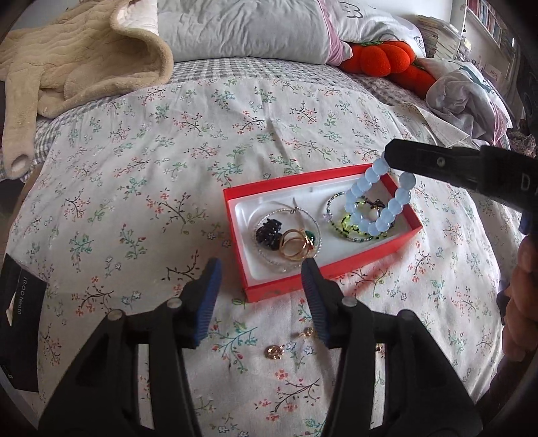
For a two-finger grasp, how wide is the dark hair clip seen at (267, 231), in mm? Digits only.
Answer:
22
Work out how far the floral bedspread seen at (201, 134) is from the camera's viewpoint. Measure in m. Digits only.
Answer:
0.34
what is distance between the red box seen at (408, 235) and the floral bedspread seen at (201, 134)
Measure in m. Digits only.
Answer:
0.34
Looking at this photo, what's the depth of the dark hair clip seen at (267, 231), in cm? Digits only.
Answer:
17
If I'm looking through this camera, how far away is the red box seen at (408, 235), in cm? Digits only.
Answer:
16
